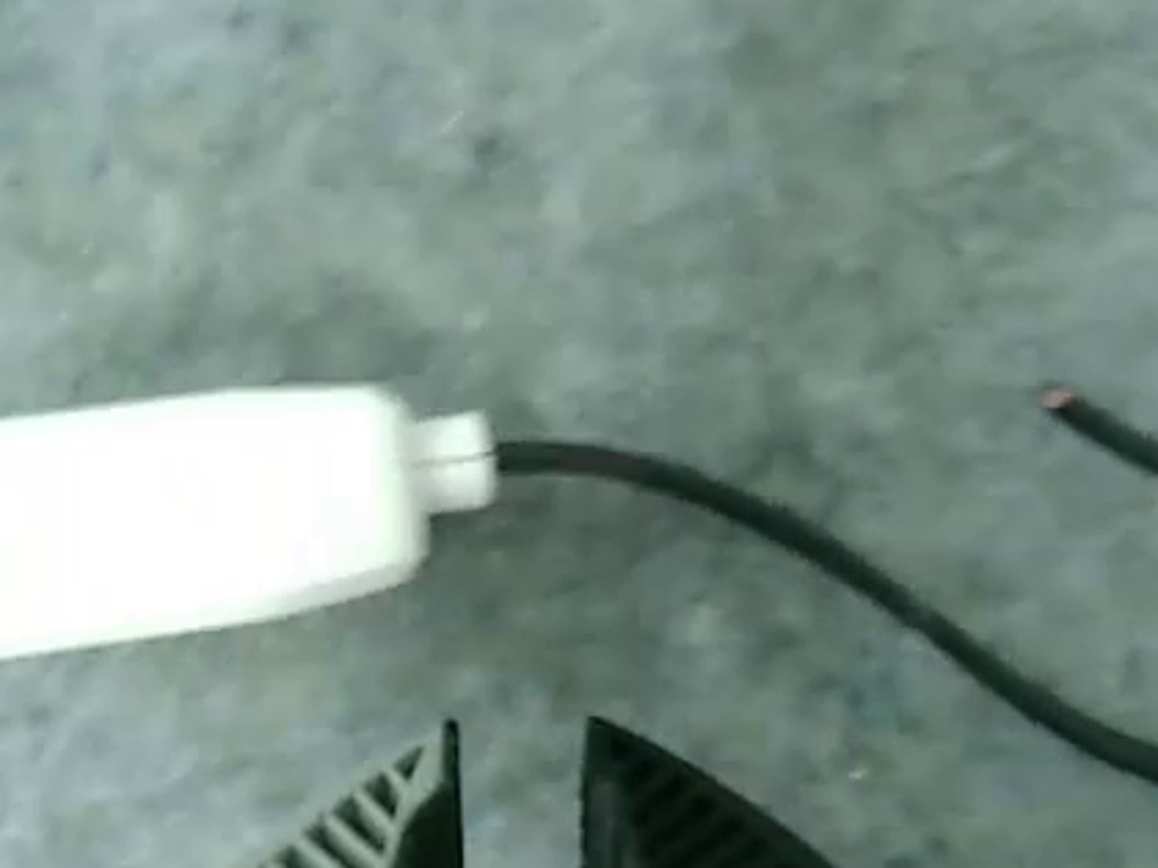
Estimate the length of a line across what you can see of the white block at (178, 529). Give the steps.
Physical size ≈ 2.1 cm
Edge pixels: (162, 400), (191, 632)
Size in the image = √((191 - 162)² + (632 - 400)²) = 234 px
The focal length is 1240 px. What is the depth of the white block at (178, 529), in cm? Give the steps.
Distance = focal length · physical size / size in the image = 1240 · 2.1 / 234 = 11.1 cm
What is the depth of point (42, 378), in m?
0.14
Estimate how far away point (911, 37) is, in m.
0.14
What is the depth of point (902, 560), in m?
0.14
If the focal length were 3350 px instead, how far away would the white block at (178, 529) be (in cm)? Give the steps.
Distance = focal length · physical size / size in the image = 3350 · 2.1 / 234 = 30.1 cm
